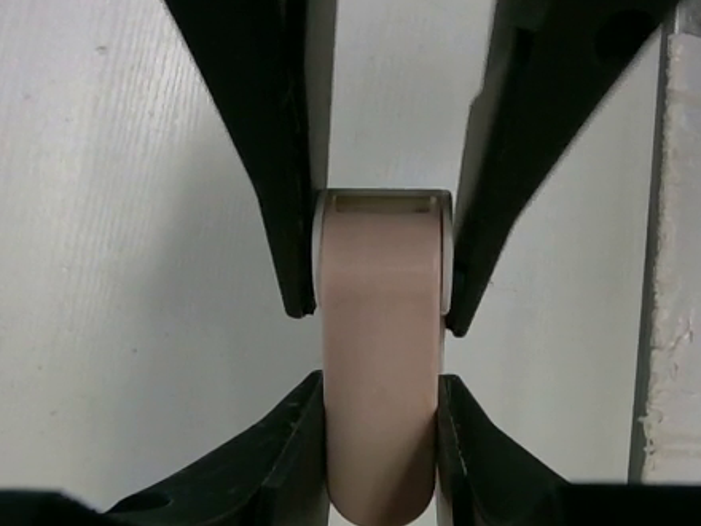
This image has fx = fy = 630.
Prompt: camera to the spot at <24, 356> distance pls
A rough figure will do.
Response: That's 29 centimeters.

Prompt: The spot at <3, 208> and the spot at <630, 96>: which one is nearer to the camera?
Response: Looks like the spot at <3, 208>.

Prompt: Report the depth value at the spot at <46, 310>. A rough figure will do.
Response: Roughly 29 centimeters.

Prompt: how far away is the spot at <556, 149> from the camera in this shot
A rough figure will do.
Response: Roughly 10 centimeters from the viewpoint.

